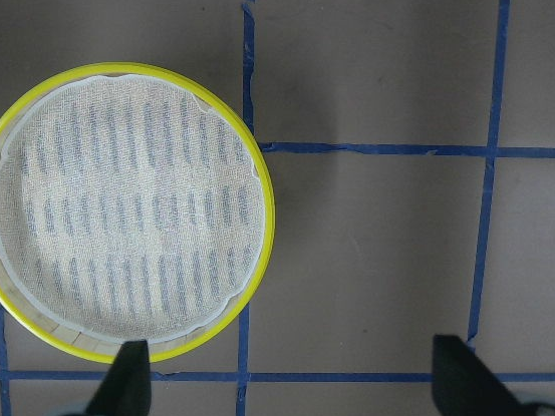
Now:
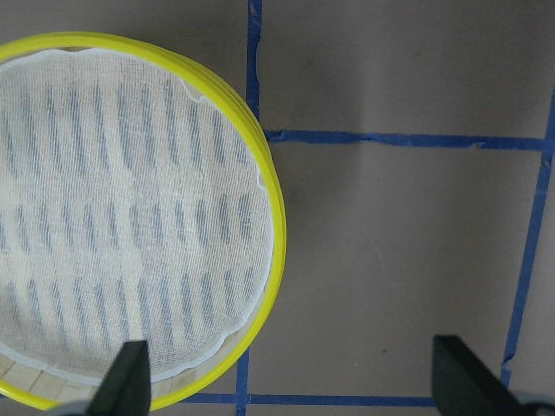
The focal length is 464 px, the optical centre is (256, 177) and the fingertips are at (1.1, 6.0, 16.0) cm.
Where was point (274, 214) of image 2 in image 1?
[265, 200]
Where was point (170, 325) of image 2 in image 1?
[183, 294]
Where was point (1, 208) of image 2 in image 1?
[51, 199]
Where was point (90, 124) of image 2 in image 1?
[123, 133]
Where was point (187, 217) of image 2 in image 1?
[197, 204]
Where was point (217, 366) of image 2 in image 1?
[222, 320]
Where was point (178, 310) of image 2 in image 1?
[190, 281]
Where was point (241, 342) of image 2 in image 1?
[241, 299]
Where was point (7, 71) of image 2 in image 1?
[62, 92]
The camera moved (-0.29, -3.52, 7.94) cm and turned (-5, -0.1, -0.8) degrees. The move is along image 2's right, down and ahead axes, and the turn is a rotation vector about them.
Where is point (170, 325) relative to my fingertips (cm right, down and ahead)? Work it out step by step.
Match in image 1: (183, 294)
Lens distortion: small
With the camera's turn undone = (183, 294) rotated by (5, 0.1, 0.8) degrees = (184, 251)
Parallax in y = 251 - 325 = -74 px
Pixels from centre = 251 - 177 = 74 px
Depth = (focal length * move down - pixels from centre * move ahead) / parallax = (464 * (-3.52) - 74 * 7.94) / (-74) = (-1633.28 - 587.56) / (-74) = -2220.84 / (-74) = 30.0 cm
Right of the camera = (x - centre x) * depth / focal length = (170 - 256) * 30.0 / 464 = -5.6 cm
Down from the camera = (y - centre y) * depth / focal length = (325 - 177) * 30.0 / 464 = 9.6 cm
Offset = (right, down, depth) - fingertips = (-5.6, 9.6, 30.0) - (1.1, 6.0, 16.0) = (-6.7, 3.6, 14.0) cm
Between the fingers? no
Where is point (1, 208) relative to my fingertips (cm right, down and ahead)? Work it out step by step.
Match in image 1: (51, 199)
Lens distortion: small
With the camera's turn undone = (51, 199) rotated by (5, 0.1, 0.8) degrees = (52, 156)
Parallax in y = 156 - 208 = -52 px
Pixels from centre = 156 - 177 = -21 px
Depth = (focal length * move down - pixels from centre * move ahead) / parallax = (464 * (-3.52) - (-21) * 7.94) / (-52) = (-1633.28 - (-166.74)) / (-52) = -1466.54 / (-52) = 28.2 cm
Right of the camera = (x - centre x) * depth / focal length = (1 - 256) * 28.2 / 464 = -15.5 cm
Down from the camera = (y - centre y) * depth / focal length = (208 - 177) * 28.2 / 464 = 1.9 cm
Offset = (right, down, depth) - fingertips = (-15.5, 1.9, 28.2) - (1.1, 6.0, 16.0) = (-16.6, -4.1, 12.2) cm
Between the fingers? no
